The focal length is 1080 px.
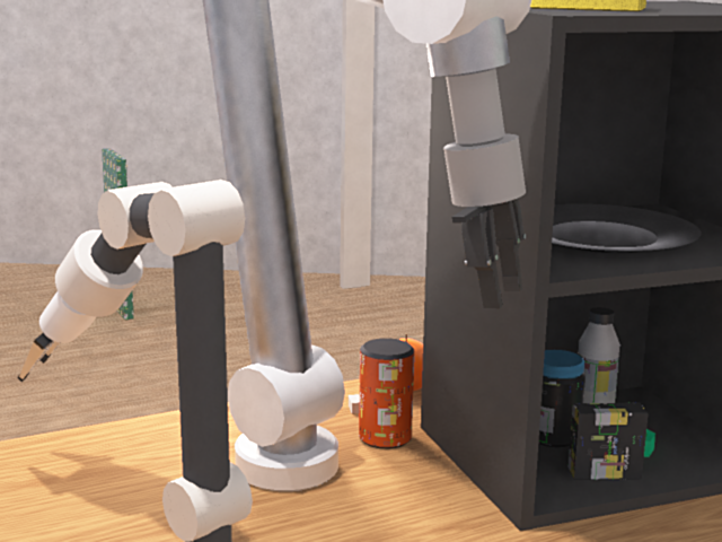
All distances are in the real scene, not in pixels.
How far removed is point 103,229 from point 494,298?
0.385m

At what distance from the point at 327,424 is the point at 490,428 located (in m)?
0.274

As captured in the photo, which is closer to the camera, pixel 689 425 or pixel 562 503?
pixel 562 503

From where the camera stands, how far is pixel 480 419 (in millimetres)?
1205

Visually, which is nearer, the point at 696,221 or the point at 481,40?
the point at 481,40

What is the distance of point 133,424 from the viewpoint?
54.19 inches

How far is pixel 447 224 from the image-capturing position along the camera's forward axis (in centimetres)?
124.5

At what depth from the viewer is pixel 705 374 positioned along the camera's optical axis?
1344mm

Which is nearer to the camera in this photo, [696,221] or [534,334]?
[534,334]

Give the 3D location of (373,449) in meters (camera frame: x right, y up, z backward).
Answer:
(0.016, -0.217, -1.315)

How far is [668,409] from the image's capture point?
1.407m

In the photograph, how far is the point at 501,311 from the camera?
1.133 meters

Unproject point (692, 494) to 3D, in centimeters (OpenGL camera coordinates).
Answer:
(36.8, -24.8, -120.3)

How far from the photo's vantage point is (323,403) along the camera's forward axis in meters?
1.219

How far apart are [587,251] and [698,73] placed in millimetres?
299

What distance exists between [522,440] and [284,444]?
0.273 metres

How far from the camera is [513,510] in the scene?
1145 mm
